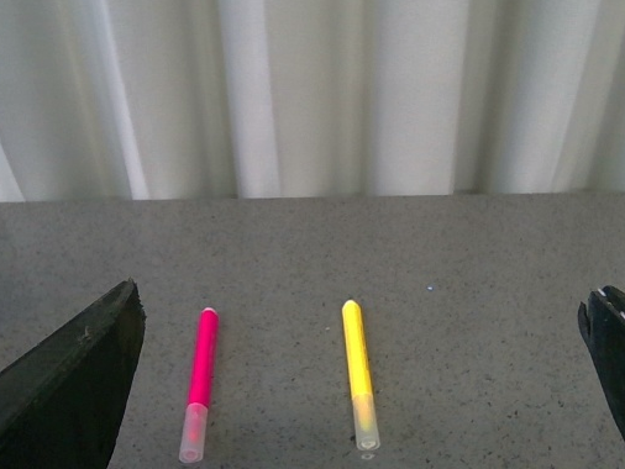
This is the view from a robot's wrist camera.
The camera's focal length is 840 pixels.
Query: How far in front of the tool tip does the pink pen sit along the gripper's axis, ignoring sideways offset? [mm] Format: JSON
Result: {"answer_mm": 238}
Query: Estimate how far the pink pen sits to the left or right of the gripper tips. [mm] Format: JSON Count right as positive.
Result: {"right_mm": -71}
